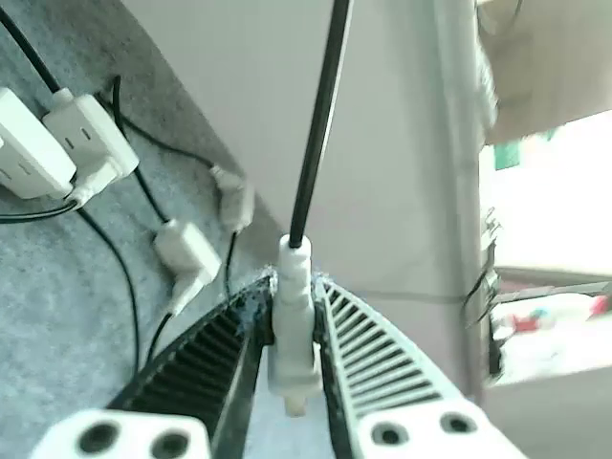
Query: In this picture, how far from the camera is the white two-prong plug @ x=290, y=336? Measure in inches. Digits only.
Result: 4.5
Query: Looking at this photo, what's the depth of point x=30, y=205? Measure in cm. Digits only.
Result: 23.2
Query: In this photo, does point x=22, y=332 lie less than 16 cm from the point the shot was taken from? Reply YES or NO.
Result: NO
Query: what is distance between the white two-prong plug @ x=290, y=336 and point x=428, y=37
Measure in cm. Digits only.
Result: 35.2
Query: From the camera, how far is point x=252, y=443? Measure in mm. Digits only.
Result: 381
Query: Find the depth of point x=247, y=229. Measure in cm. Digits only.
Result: 48.8
